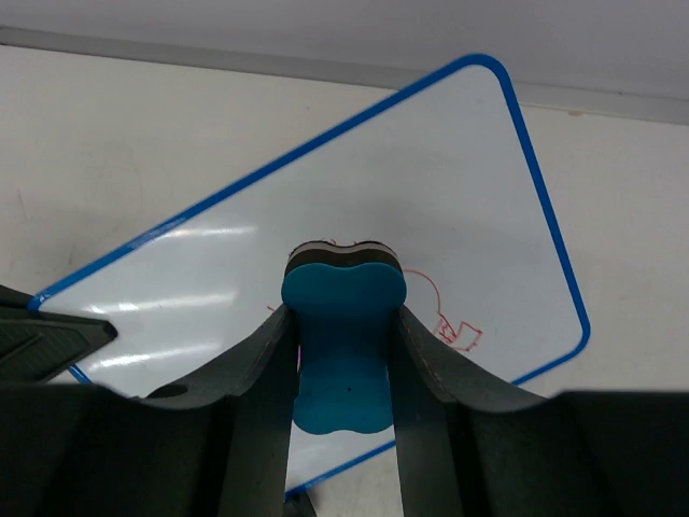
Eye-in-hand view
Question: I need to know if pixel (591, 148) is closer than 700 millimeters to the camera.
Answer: Yep.

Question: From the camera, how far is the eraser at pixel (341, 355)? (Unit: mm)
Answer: 141 millimeters.

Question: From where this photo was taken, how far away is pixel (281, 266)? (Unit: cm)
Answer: It's 24.4 centimeters away.

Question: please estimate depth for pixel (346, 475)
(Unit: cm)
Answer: About 32.4 centimeters from the camera.

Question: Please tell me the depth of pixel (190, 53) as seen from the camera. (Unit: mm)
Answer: Roughly 456 millimeters from the viewpoint.

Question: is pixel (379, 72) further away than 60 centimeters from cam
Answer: Nope.

